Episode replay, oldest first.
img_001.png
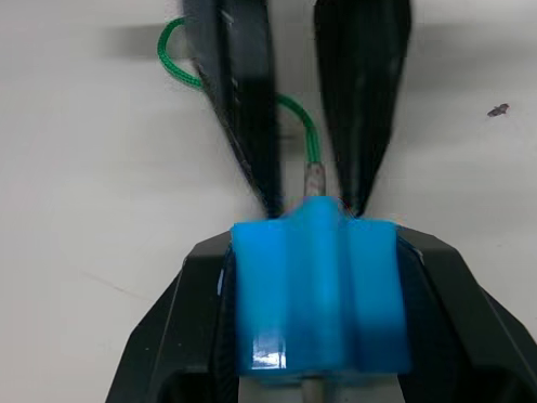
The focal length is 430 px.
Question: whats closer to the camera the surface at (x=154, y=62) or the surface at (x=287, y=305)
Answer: surface at (x=287, y=305)

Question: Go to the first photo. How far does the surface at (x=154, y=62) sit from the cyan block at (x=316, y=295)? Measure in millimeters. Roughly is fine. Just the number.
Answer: 91

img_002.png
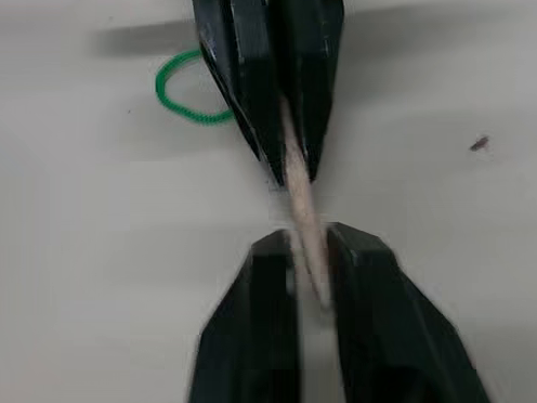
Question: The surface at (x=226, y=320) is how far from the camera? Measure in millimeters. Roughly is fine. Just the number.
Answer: 70

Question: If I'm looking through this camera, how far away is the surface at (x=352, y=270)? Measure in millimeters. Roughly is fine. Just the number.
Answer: 73

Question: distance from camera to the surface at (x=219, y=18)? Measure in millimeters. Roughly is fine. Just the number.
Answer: 93

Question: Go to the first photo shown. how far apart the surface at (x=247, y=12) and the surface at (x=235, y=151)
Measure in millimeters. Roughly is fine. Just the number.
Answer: 27

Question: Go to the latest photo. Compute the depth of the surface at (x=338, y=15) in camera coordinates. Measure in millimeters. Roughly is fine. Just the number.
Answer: 98

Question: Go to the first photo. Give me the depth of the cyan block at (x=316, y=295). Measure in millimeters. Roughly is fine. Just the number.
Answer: 69

